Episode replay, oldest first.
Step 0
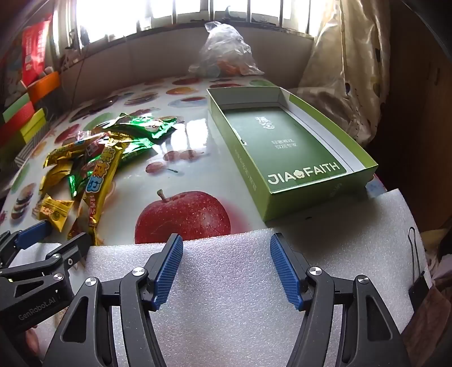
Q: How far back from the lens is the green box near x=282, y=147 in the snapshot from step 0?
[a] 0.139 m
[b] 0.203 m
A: b
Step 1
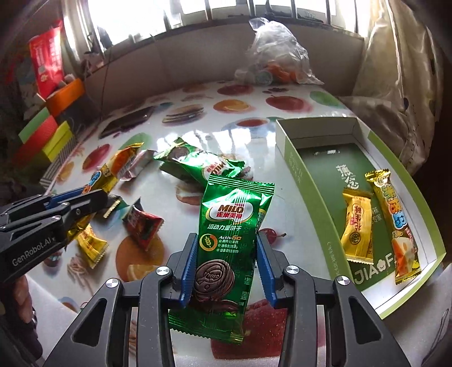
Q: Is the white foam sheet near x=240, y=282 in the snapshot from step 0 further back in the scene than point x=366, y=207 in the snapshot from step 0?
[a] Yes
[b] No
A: b
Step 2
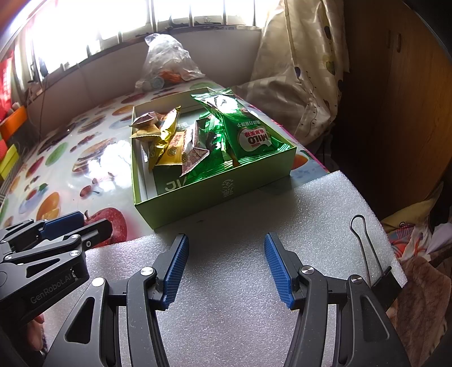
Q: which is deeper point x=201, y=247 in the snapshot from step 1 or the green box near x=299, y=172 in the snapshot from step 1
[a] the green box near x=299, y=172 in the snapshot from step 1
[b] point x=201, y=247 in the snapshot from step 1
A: a
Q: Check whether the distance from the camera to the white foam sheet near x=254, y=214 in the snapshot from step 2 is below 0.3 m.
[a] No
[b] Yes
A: b
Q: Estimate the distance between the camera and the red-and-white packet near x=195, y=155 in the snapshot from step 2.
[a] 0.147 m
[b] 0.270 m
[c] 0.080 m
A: a
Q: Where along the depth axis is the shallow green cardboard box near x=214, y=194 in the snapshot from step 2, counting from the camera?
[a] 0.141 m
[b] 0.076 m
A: a
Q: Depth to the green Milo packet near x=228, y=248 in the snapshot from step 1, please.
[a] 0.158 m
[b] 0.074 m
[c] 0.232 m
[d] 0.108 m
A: d
